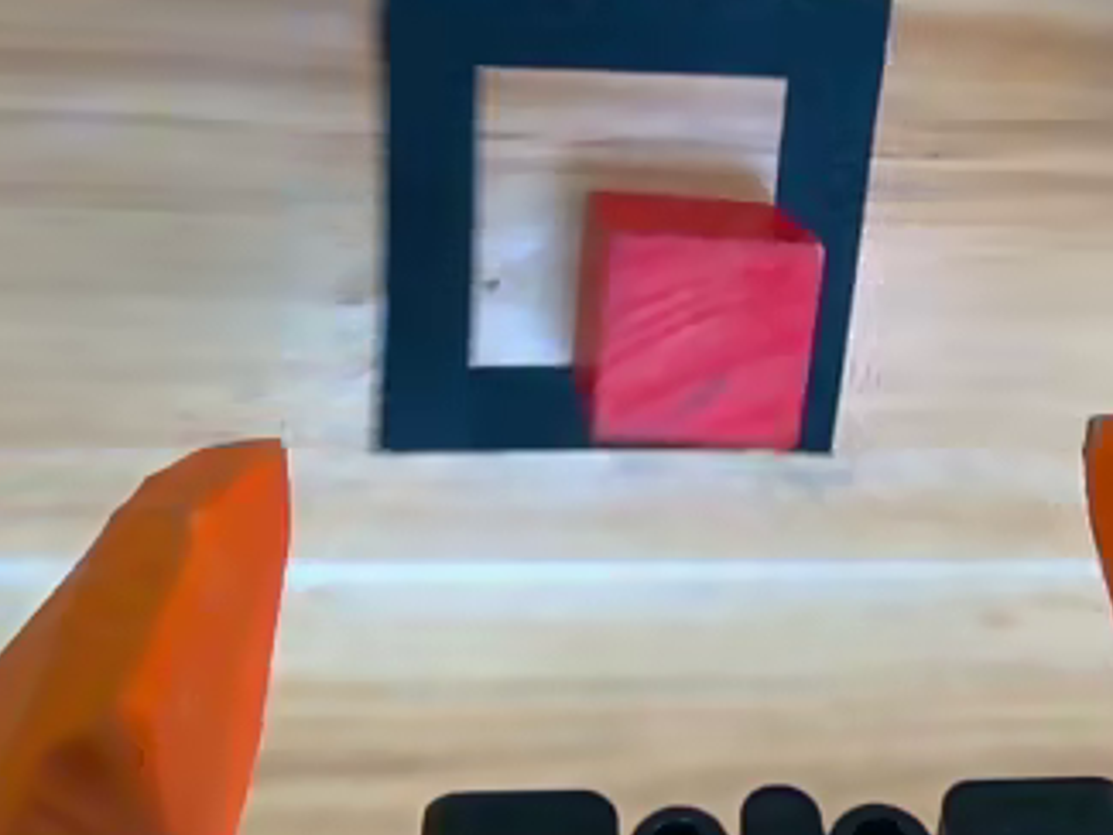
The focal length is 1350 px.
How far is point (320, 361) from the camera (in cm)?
28.4
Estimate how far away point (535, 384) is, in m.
0.291
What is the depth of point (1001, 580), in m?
0.322
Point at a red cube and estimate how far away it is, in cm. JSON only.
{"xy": [696, 289], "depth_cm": 24.6}
